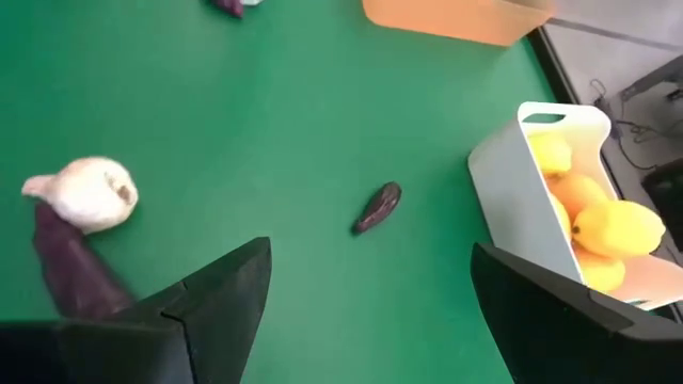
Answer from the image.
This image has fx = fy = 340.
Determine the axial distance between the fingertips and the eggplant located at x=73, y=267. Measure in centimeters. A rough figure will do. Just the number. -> 7
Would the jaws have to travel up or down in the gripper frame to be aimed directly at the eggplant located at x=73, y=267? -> down
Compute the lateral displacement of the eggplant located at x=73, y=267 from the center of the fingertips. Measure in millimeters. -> 166 to the left
